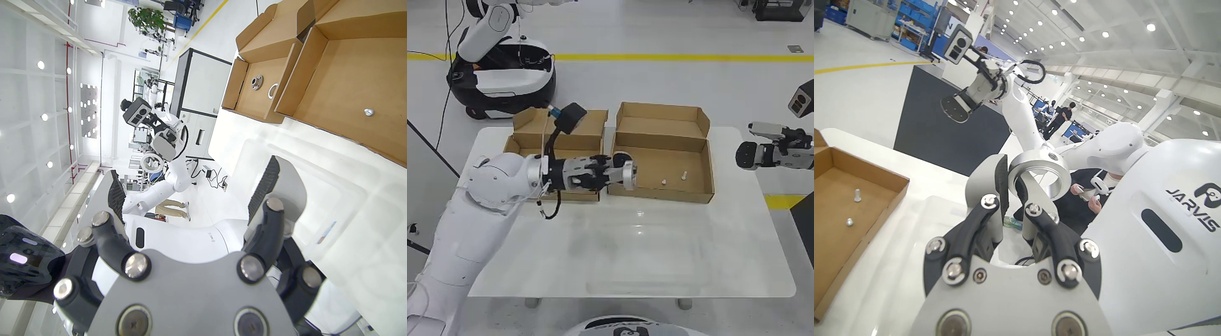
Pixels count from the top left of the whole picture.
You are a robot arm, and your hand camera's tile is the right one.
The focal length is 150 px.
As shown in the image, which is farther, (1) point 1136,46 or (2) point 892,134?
(1) point 1136,46

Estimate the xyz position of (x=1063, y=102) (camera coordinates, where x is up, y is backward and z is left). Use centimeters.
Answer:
(304.3, -677.1, -229.0)

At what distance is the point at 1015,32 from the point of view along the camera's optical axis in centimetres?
631.7

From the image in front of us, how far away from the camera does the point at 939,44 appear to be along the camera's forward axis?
16.954 feet

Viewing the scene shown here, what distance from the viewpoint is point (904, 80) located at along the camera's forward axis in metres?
2.988

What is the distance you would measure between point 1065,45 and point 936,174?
28.696 ft

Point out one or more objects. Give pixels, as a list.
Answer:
- metal ring [1030,159]

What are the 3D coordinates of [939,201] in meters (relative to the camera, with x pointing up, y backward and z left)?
(-0.090, -0.424, 0.206)

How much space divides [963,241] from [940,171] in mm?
596

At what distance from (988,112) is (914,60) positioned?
5196 millimetres

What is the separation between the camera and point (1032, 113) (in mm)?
502

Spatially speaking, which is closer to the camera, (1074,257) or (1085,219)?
(1074,257)

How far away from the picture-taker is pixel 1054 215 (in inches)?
3.44

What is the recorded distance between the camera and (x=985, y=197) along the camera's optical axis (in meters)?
0.090

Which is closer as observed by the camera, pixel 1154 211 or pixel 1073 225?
pixel 1154 211

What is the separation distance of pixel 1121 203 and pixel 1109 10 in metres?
5.950

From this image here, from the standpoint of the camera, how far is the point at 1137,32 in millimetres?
3662

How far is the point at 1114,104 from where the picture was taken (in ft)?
20.426
